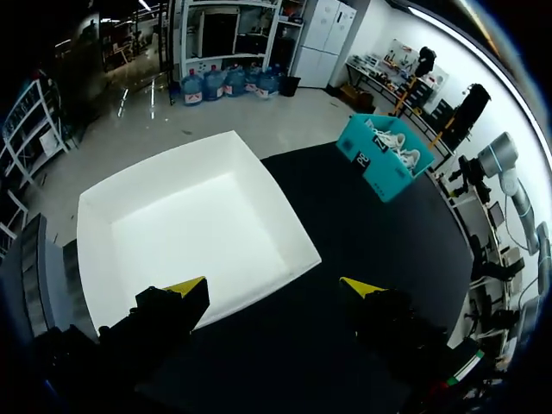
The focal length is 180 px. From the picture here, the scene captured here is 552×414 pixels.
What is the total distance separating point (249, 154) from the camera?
323 mm

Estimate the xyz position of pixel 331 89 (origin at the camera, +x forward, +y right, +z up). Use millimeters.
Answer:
(2791, 1097, 2340)

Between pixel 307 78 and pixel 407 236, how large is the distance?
3081 millimetres

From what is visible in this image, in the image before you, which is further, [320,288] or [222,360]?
[320,288]

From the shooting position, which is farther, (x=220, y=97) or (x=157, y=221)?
(x=220, y=97)

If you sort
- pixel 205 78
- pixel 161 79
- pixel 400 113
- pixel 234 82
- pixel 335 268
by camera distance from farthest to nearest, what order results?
pixel 400 113 > pixel 161 79 > pixel 234 82 > pixel 205 78 > pixel 335 268

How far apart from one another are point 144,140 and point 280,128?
58.79 inches

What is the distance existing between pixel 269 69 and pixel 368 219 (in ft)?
8.03

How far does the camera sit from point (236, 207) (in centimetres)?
42.4

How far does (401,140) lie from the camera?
0.62 metres

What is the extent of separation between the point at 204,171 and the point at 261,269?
0.850 ft

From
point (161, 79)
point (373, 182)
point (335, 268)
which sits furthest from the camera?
point (161, 79)

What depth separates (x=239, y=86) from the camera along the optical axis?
6.404 feet

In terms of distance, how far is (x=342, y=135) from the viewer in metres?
0.58

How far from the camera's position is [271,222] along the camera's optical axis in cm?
37.8

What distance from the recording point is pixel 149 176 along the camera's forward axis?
0.31 metres

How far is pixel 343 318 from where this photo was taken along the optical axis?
346mm

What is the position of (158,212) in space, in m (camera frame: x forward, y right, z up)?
(0.370, -0.275, -0.003)

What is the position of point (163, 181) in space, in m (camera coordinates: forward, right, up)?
(0.345, -0.244, 0.066)

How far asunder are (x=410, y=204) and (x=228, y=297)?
0.72 m

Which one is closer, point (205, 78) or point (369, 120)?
point (369, 120)

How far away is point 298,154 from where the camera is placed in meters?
0.56

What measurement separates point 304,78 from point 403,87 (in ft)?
5.48
